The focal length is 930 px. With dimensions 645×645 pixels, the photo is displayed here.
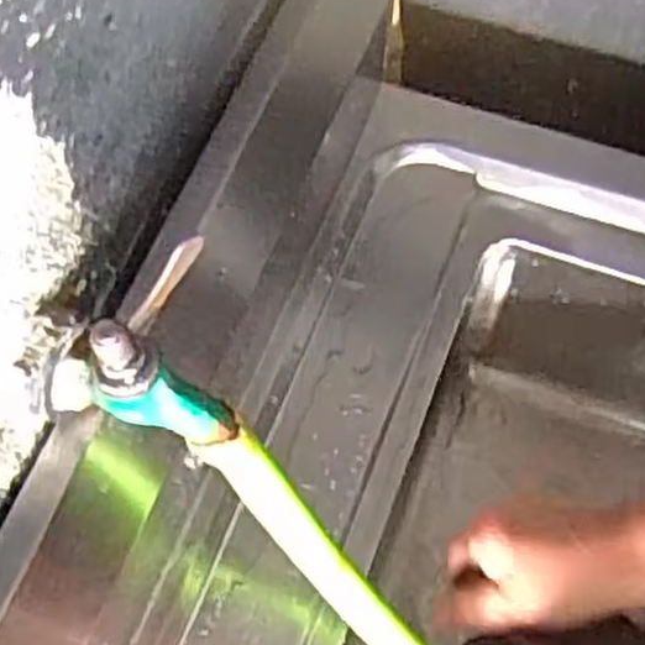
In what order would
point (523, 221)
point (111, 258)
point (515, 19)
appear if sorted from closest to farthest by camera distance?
point (111, 258), point (523, 221), point (515, 19)

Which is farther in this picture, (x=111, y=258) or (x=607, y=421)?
(x=607, y=421)

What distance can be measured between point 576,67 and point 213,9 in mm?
321

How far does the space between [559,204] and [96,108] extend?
0.309m

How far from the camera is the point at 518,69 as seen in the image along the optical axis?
2.081 ft

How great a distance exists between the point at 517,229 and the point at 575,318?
87mm

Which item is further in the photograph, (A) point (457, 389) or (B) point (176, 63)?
(A) point (457, 389)

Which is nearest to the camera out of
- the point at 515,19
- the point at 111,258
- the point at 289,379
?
the point at 111,258

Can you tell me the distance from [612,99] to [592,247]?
15.5cm

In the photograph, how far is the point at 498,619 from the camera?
0.469m

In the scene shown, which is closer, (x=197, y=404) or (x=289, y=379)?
(x=197, y=404)

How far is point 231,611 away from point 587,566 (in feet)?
0.560

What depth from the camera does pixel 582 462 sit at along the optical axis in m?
0.650

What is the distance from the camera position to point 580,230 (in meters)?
0.535

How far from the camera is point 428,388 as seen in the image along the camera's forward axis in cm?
49.4

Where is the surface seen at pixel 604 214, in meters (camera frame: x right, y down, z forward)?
(0.160, -0.061, 0.537)

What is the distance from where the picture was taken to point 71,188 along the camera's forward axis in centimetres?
31.6

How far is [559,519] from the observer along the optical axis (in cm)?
47.6

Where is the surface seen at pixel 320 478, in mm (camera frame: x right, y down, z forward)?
(-1, 77, 462)

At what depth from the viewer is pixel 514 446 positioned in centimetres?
65.8

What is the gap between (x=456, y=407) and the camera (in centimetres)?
66.7

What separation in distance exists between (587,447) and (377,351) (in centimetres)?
23.9

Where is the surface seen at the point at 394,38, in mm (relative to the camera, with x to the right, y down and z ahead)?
(49, -192, 633)
